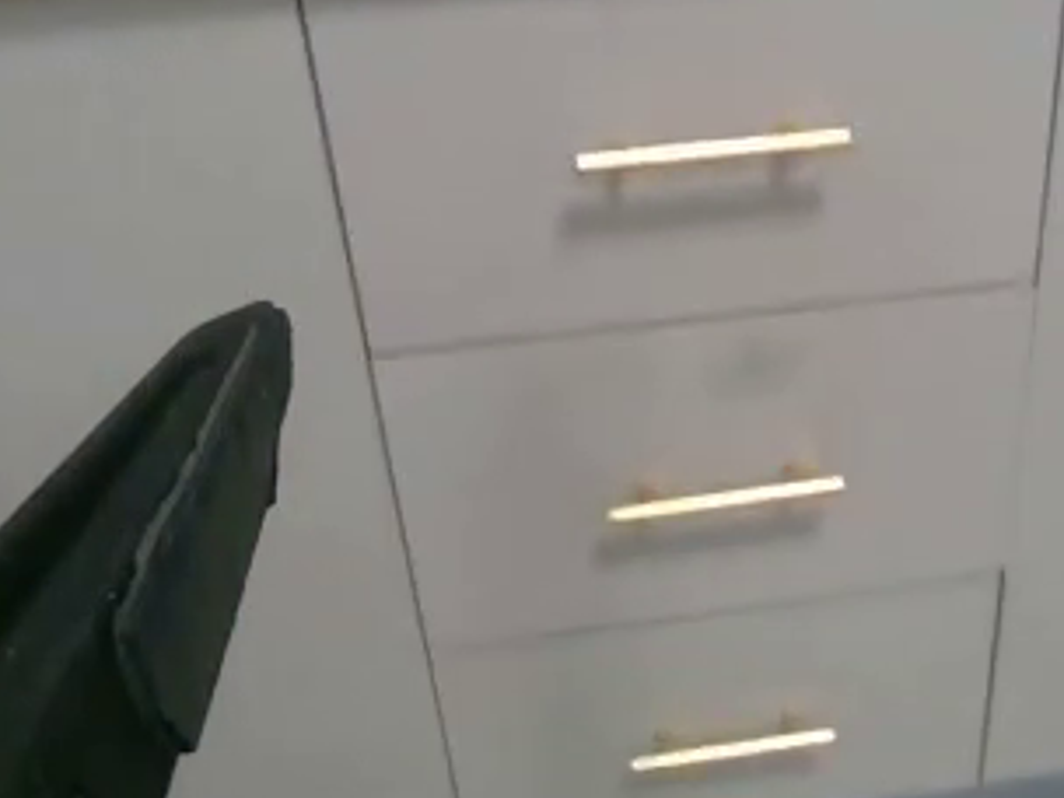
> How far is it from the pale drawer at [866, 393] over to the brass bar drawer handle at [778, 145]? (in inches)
Estimated: 7.4 inches.
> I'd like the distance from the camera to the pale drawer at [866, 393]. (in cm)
Roughly 74.8 centimetres from the viewpoint.
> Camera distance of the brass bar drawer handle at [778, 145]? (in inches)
Around 25.4 inches.
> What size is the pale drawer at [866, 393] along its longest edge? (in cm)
It comes to about 41.0 centimetres.
